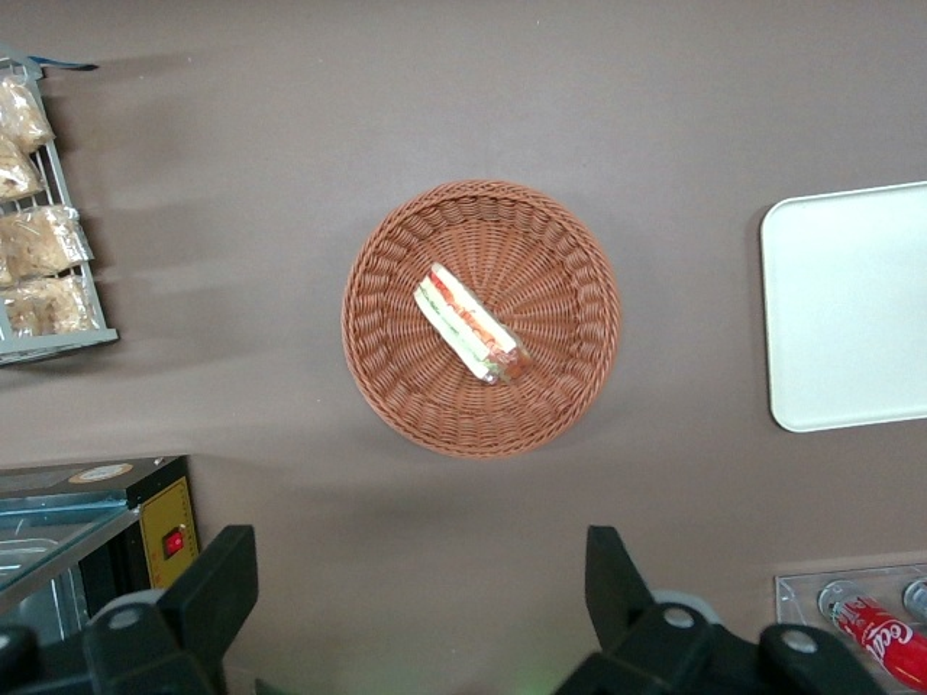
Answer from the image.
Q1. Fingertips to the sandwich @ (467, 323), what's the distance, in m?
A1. approx 0.411 m

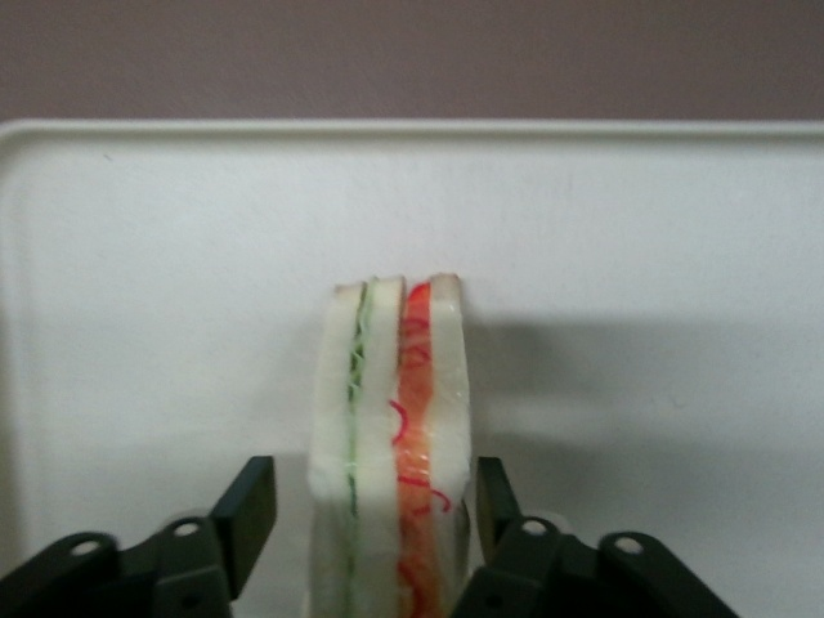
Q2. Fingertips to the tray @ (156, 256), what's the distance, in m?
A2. approx 0.123 m

